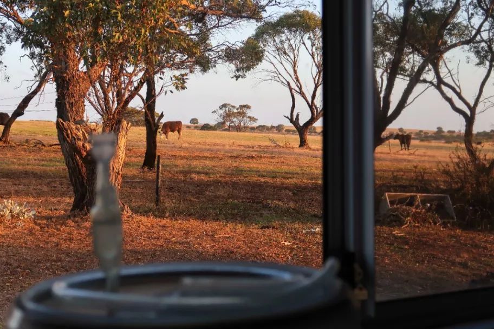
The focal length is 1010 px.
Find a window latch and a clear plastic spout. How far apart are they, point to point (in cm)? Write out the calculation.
Window latch: at (359, 283), depth ~ 120.5 cm
Clear plastic spout: at (106, 211), depth ~ 92.6 cm
Offset across the image ~ 28.9 cm
Depth offset = 120.5 - 92.6 = 27.9 cm
Straight-line distance = sqrt(offset across the image**2 + depth offset**2) = sqrt(28.9**2 + 27.9**2) = 40.2 cm
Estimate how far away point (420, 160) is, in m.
1.407
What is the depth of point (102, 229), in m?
0.926
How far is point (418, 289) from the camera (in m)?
1.311
